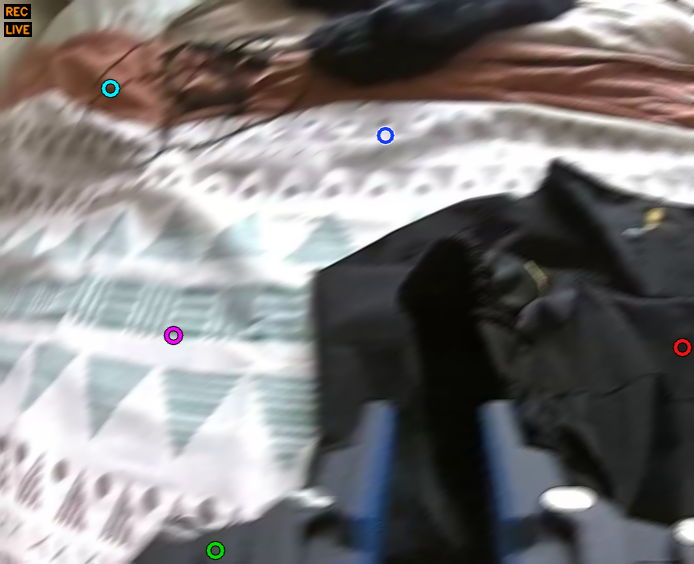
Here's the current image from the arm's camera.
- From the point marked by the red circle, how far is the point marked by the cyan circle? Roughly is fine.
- Around 31in.
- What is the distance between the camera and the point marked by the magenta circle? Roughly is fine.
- That's 13in.
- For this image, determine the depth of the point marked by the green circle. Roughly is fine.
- I'd estimate 3in.
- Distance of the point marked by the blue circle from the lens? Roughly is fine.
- Estimated at 19in.
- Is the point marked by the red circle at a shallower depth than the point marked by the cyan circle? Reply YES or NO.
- YES
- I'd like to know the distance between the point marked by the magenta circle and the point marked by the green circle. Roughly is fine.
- Estimated: 12in.
